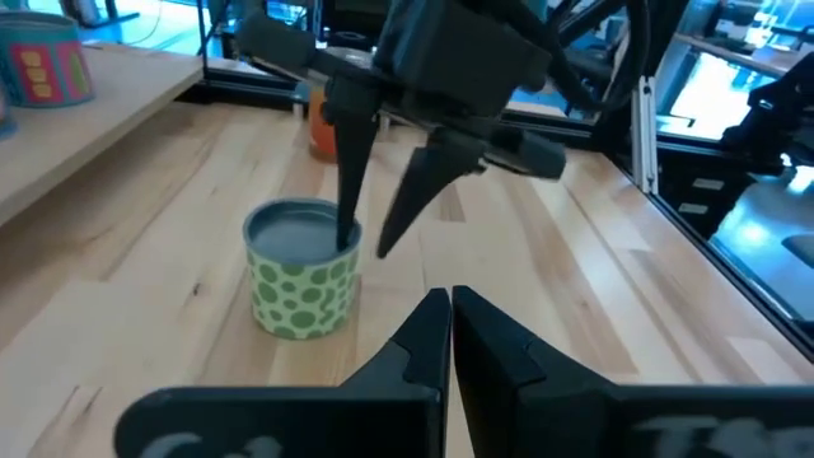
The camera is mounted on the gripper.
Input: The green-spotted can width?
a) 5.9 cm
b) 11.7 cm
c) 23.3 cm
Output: a) 5.9 cm
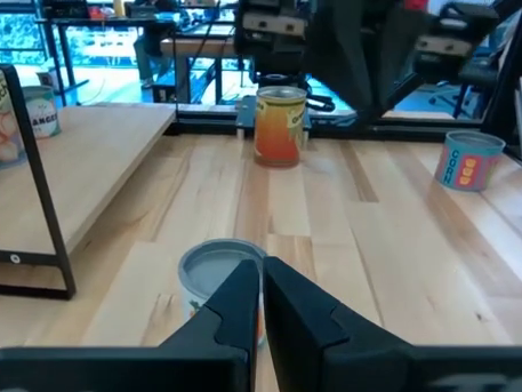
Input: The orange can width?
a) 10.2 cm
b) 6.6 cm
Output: b) 6.6 cm
